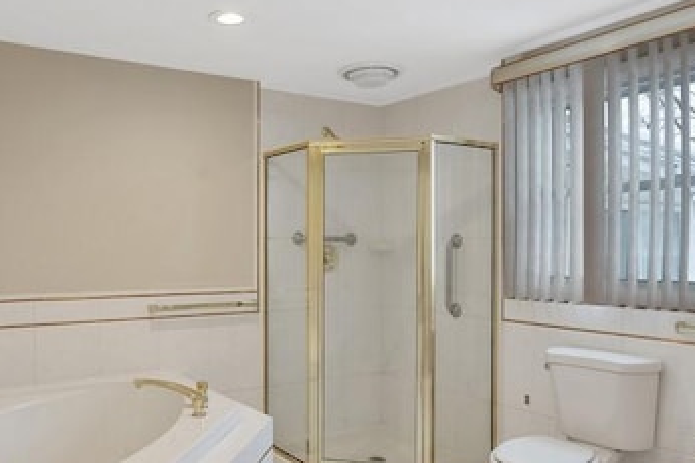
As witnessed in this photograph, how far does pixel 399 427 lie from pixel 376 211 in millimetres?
1122

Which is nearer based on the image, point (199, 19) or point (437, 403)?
point (199, 19)

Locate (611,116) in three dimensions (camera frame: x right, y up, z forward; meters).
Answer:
(1.04, 0.46, 2.67)

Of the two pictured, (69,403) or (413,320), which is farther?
(413,320)

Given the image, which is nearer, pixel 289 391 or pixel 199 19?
pixel 199 19

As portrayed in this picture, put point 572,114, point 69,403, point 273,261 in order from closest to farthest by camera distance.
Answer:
point 69,403, point 572,114, point 273,261

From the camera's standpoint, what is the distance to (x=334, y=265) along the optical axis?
10.5ft

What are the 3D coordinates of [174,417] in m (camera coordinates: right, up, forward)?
(-0.71, -0.76, 2.37)

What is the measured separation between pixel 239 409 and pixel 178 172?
1.33 meters

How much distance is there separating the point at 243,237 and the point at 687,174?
1.98 meters

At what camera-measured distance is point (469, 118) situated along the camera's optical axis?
136 inches

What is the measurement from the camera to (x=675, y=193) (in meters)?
2.45

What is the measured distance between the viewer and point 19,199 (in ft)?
8.30

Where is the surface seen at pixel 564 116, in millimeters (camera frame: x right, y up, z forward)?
(924, 495, 2857)

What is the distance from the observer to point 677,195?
2448 millimetres

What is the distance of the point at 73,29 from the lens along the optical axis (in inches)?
96.5

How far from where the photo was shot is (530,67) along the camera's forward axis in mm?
2931

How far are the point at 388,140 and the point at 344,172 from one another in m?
0.28

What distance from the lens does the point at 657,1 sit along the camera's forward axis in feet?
8.16

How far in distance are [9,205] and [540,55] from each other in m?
2.46

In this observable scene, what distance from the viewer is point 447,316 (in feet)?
10.2

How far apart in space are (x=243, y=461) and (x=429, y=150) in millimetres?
1777

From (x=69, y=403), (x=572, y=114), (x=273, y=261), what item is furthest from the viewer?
(x=273, y=261)
